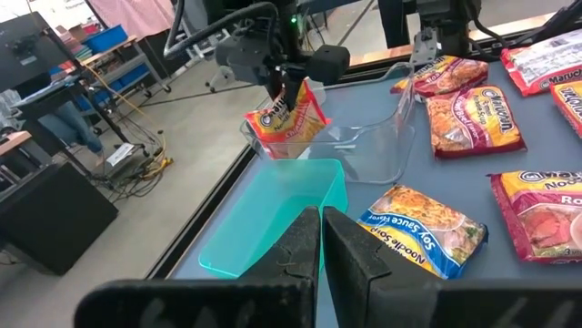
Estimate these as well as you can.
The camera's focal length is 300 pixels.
If you start at the red-and-yellow noodle packet seen at (285, 128) and move toward the red ramen packet seen at (538, 196) in the picture, do you go down or up?
a) up b) down
b
Hey, in this wrist-cam shot, is the yellow-and-blue packet seen at (423, 229) down or up from the red-and-yellow noodle packet seen at (285, 128)?
a) down b) up
a
So to get the red ramen packet seen at (538, 196) to the red-and-yellow noodle packet seen at (285, 128), are we moving it closer to the camera or farther from the camera?
a) closer b) farther
b
